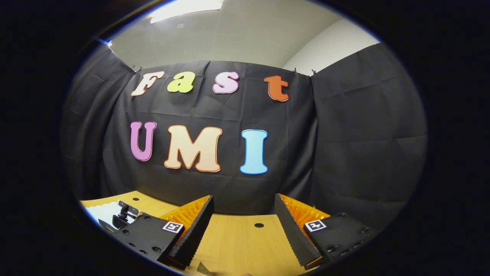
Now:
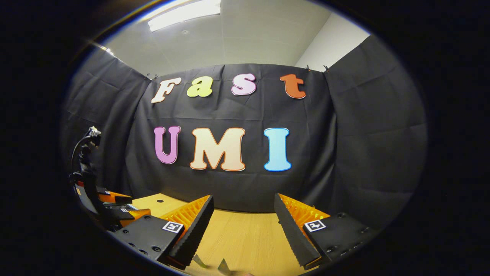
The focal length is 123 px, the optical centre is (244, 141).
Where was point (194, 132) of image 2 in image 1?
[170, 129]
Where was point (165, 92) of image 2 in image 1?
[146, 86]
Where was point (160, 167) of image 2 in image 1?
[135, 164]
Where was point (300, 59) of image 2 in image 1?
[289, 62]
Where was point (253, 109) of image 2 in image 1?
[233, 108]
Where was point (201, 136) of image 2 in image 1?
[176, 134]
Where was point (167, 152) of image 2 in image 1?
[142, 149]
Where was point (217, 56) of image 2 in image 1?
[205, 52]
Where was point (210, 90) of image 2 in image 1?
[191, 86]
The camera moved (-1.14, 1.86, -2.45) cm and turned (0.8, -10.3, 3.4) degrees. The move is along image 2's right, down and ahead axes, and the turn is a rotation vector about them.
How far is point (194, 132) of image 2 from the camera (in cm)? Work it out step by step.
In image 1: (170, 129)
Lens distortion: too large to triangulate
Estimated depth ≈ 79.6 cm
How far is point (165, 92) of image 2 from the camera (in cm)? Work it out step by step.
In image 1: (146, 86)
Lens distortion: too large to triangulate
Estimated depth ≈ 88.5 cm
